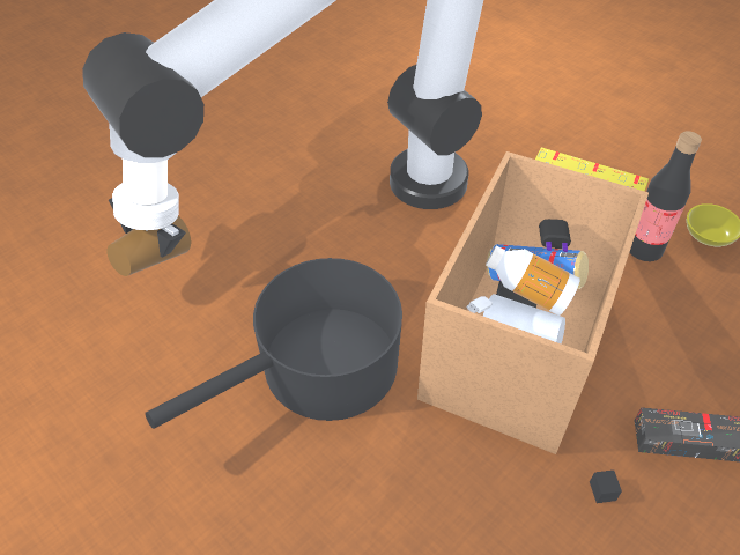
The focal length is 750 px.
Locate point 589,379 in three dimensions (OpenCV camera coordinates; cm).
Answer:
(31.4, 14.7, 107.3)

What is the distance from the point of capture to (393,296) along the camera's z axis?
3.399 ft

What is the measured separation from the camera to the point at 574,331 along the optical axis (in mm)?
1125

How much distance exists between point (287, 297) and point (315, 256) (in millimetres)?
152

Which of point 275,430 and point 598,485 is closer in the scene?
point 598,485

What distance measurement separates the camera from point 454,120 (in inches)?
46.08

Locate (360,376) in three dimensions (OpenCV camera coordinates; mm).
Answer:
(-13, 127, 959)

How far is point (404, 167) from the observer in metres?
1.315

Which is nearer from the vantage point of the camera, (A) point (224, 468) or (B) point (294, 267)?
(A) point (224, 468)

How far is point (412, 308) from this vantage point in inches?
45.55

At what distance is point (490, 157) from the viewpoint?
1385mm

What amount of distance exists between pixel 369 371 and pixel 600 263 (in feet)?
1.332

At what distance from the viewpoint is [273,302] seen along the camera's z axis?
3.505 ft

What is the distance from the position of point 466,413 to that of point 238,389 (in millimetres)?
321

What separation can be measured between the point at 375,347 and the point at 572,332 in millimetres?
298

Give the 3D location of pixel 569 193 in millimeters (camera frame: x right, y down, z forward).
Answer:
(281, -118, 1054)

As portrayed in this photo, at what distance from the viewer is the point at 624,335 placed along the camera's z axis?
112.3 centimetres

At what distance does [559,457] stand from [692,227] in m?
0.484

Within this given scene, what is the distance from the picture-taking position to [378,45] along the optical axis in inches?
63.86

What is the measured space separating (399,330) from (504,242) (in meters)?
0.286
